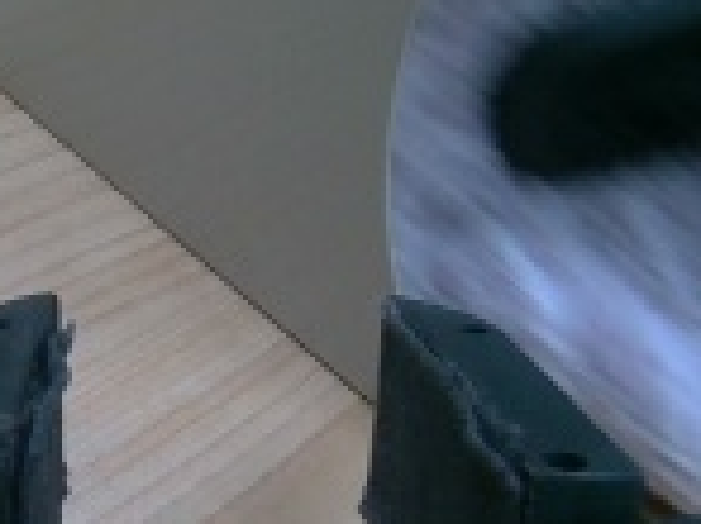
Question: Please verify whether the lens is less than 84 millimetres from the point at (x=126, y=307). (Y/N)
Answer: N.

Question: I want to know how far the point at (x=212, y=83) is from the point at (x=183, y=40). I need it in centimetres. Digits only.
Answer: 0.8

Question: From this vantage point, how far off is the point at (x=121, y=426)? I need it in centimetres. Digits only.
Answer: 14.9

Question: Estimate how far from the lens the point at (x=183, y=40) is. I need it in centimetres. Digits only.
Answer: 15.8

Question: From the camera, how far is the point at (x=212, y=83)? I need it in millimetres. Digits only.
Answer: 158

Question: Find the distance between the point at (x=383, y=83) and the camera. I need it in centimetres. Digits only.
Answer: 13.9

